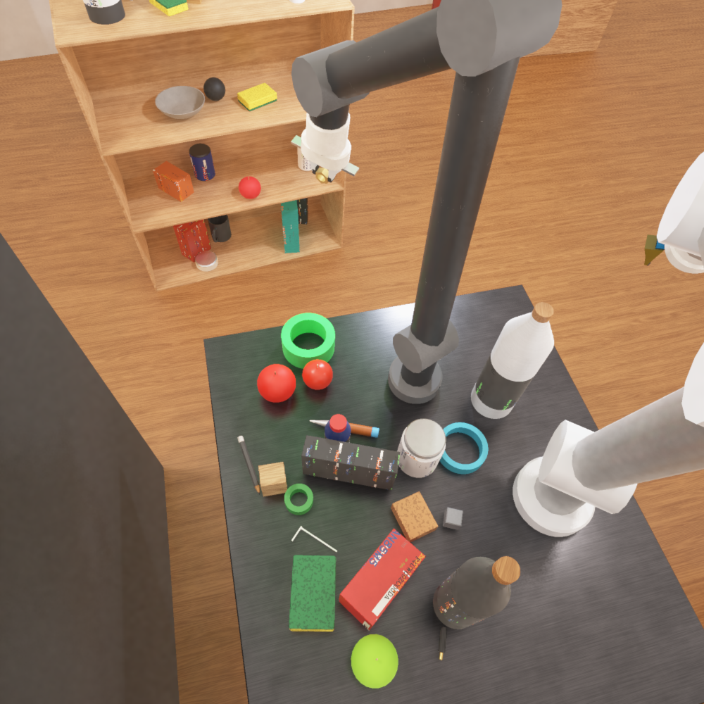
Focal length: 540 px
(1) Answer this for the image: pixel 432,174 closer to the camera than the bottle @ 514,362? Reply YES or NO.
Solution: NO
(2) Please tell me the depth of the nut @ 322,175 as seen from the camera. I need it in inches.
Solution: about 40.3 inches
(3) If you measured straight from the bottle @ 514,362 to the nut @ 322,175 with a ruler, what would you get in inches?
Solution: about 19.6 inches
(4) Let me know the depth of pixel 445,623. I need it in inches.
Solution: about 34.5 inches
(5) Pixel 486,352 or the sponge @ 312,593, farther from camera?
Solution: pixel 486,352
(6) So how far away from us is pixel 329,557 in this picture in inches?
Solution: about 35.4 inches
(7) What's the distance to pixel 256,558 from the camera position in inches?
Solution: about 36.6 inches
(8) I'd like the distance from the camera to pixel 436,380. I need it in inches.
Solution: about 43.1 inches
